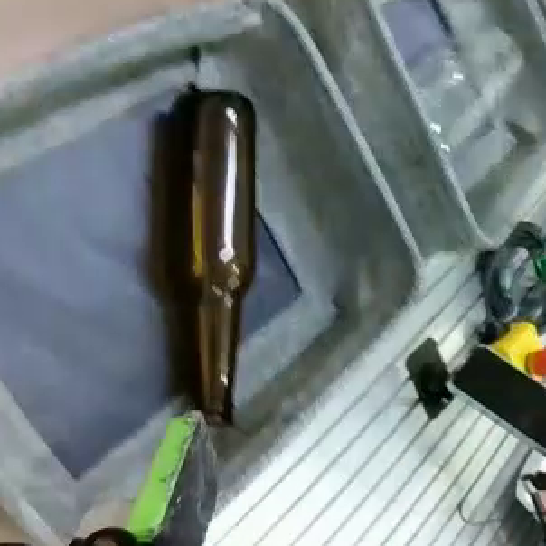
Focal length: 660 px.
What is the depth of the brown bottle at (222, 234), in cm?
38.3
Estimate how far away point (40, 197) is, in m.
0.350
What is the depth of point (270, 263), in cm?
44.6
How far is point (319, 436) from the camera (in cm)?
63.6
